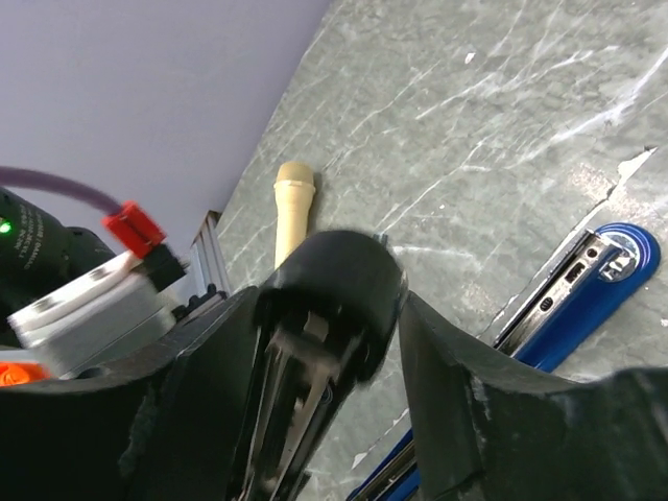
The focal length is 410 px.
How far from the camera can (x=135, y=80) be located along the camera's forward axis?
0.599 meters

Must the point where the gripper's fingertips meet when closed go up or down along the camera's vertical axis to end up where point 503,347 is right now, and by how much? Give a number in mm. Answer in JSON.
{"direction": "down", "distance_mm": 41}

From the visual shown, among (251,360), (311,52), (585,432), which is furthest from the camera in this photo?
(311,52)

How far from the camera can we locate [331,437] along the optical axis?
387 mm

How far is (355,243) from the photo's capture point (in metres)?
0.142

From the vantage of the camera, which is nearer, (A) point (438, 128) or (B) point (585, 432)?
(B) point (585, 432)

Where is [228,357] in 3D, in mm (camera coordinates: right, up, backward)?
(-31, -29, -110)

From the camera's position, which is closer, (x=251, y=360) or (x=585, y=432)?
(x=585, y=432)

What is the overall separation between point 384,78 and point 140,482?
17.63 inches

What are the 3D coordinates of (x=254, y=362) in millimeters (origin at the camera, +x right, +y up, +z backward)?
(-30, -39, -140)

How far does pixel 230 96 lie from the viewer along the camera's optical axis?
660mm

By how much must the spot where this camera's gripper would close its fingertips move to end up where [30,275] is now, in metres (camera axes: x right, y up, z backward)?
(-0.149, 0.005, -0.052)

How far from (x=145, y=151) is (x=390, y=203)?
471mm

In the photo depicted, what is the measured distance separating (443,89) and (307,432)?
328 millimetres

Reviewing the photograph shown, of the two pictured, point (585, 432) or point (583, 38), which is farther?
point (583, 38)

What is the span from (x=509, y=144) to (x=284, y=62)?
46.7cm

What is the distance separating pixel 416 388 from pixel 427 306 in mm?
25

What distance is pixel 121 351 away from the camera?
5.74 inches

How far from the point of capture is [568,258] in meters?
0.228

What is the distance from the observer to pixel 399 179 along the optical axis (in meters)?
0.393

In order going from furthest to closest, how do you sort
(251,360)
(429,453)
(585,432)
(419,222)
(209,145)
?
(209,145) > (419,222) > (251,360) > (429,453) > (585,432)

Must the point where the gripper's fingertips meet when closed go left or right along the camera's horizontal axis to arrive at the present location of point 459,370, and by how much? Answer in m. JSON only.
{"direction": "right", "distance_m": 0.028}

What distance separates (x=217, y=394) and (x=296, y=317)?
1.49 inches

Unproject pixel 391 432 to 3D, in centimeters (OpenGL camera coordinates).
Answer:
(4.1, -15.0, -33.3)

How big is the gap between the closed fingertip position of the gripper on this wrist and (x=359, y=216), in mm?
284

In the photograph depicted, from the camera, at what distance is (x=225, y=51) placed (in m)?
0.619

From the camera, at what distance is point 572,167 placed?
0.266 meters
